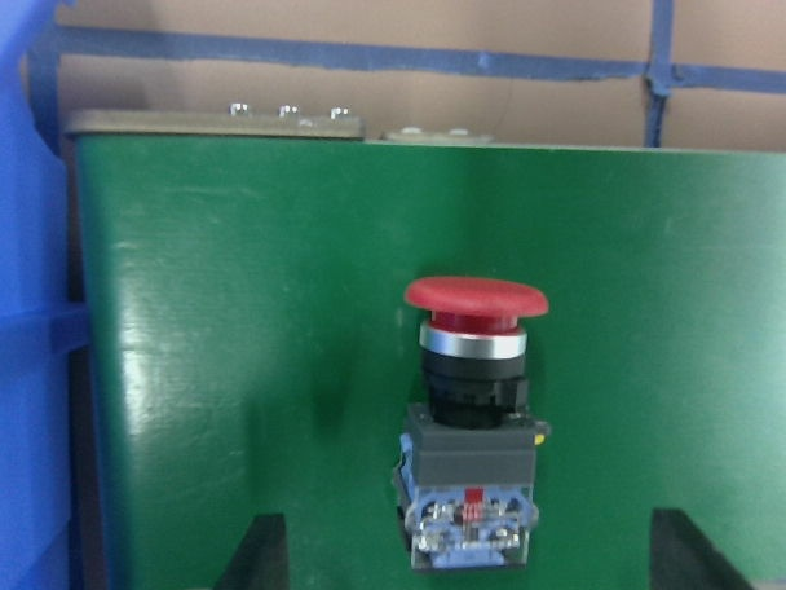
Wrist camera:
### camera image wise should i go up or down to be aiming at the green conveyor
up

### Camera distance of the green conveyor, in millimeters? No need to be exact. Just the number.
170

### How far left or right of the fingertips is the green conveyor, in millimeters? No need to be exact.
60 left

